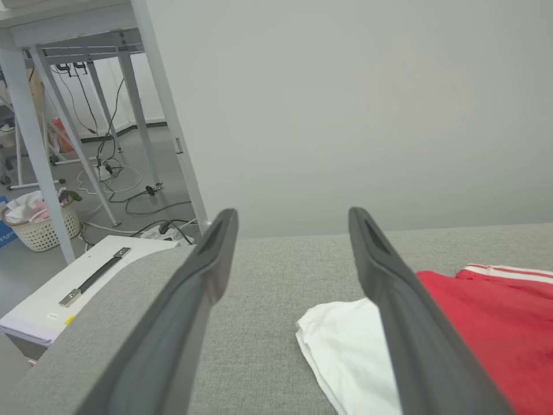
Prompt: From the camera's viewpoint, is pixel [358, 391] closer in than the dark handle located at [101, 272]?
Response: Yes

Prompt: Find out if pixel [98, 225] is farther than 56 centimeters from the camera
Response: Yes

